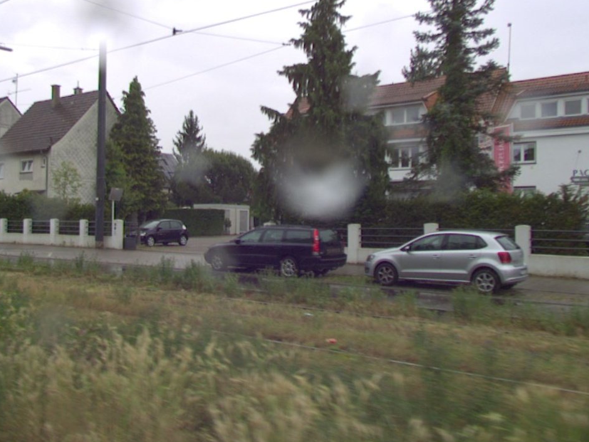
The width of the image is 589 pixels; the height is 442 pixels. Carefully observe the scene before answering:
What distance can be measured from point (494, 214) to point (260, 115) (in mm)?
10124

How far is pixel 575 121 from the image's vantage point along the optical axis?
4263cm

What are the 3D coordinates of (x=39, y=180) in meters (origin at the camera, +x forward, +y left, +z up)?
(41.04, 17.46, 2.70)

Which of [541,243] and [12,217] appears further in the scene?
[12,217]

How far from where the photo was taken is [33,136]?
44.2 meters

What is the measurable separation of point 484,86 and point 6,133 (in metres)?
43.7

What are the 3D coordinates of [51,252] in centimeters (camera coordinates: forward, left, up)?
(3188, 1287, -163)

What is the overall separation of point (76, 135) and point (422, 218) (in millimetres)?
28916

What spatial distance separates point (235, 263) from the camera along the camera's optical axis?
19158 millimetres

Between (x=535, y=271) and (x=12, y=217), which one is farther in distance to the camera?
(x=12, y=217)

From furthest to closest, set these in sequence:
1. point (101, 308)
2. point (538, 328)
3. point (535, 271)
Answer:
point (535, 271)
point (101, 308)
point (538, 328)

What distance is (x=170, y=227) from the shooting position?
4929cm

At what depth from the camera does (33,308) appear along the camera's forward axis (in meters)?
11.0

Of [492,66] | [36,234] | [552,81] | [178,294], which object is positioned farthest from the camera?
[552,81]

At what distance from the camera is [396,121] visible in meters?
55.8

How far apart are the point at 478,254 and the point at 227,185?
54.9m

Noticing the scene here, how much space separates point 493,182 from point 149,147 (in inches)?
1133

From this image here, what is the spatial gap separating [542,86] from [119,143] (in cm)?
3053

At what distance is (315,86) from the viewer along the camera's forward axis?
2363cm

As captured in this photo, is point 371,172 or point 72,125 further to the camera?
point 72,125

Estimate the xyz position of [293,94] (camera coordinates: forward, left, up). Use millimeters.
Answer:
(24136, 97, 4713)

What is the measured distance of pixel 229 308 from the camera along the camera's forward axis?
11255 mm

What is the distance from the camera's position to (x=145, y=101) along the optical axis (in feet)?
146
